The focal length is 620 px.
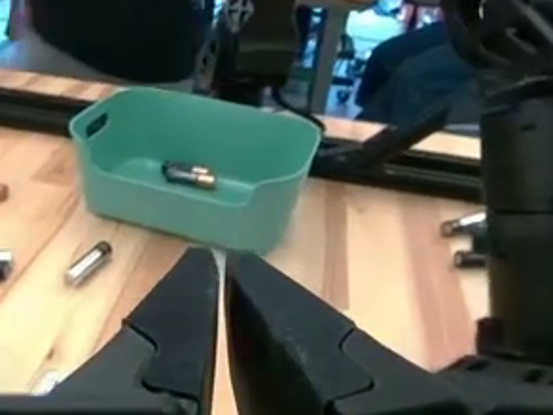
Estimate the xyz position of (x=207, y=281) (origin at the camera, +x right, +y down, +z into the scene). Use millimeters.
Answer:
(-10, 11, 89)

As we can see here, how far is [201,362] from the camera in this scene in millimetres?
67

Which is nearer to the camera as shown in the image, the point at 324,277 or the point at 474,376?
the point at 474,376

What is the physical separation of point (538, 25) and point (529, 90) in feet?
0.090

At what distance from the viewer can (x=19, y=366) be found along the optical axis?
365mm

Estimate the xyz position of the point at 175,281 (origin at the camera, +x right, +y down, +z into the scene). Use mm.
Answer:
(-15, 11, 89)

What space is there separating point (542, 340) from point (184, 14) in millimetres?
746

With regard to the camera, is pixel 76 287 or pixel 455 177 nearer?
pixel 76 287

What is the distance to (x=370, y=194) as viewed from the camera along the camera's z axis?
652 millimetres

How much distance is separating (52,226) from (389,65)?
221.6 cm

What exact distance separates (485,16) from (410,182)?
0.370m

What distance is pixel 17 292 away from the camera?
424 millimetres

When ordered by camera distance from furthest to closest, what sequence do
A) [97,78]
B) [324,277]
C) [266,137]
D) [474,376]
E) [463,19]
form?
[97,78], [266,137], [324,277], [463,19], [474,376]

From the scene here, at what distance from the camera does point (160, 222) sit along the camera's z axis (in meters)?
0.509

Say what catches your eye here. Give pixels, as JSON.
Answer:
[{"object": "battery", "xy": [190, 177]}]

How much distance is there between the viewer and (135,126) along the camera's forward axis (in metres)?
0.602

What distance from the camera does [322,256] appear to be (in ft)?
1.749

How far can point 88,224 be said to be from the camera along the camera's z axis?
1.695 feet
